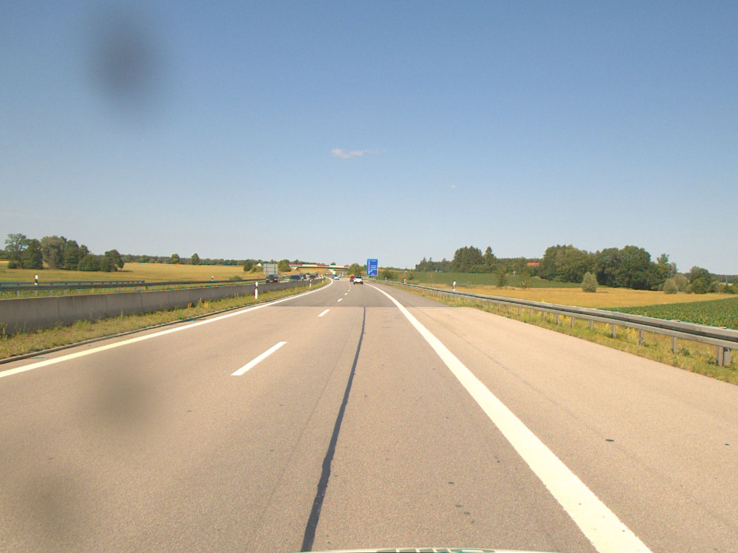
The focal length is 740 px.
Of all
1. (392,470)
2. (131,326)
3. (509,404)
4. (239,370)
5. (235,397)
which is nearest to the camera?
(392,470)

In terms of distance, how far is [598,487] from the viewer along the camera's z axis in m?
5.55

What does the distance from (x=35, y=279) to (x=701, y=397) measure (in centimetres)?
4418

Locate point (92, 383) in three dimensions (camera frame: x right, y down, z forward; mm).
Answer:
(-4085, 1504, 11180)

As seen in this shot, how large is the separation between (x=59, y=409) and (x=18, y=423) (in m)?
0.99

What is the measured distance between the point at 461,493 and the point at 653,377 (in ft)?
24.2

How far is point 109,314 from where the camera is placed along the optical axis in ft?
75.0

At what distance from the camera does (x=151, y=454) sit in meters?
6.64

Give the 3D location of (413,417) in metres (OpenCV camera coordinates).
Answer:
(0.51, 1.51, 8.36)

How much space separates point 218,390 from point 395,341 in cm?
833

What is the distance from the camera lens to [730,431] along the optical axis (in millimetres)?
7560

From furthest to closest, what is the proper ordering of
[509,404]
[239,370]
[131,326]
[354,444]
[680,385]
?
[131,326] > [239,370] > [680,385] > [509,404] > [354,444]

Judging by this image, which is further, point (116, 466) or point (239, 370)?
point (239, 370)

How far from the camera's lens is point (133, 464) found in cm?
630

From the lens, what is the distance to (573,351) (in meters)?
15.9

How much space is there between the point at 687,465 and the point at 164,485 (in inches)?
166

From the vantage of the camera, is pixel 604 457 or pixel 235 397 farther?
pixel 235 397

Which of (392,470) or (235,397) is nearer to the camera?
(392,470)

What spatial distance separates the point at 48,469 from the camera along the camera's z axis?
613 centimetres

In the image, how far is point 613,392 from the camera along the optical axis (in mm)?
10200

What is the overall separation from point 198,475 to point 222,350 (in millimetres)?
10336

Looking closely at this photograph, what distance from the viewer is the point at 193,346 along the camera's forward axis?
669 inches

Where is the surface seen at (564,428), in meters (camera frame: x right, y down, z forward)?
(2.03, 1.50, 7.66)
